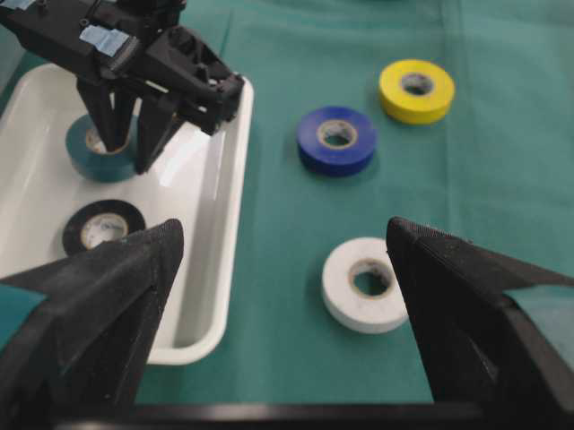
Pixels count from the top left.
The range from the camera to the spot at pixel 320,255 is 0.48 metres.
Taking depth into account, the spot at pixel 149,148 and the spot at pixel 320,255 are 0.17 metres apart.
The z-distance from the camera to the spot at pixel 158,37 is 0.40 metres.
How much farther the spot at pixel 63,97 is than the teal tape roll located at 91,156 from the camera: 0.09 metres.
The spot at pixel 111,233 has a depth from the camera of 0.49 metres.
Measured from the camera, the spot at pixel 547,78 is 0.62 metres away.
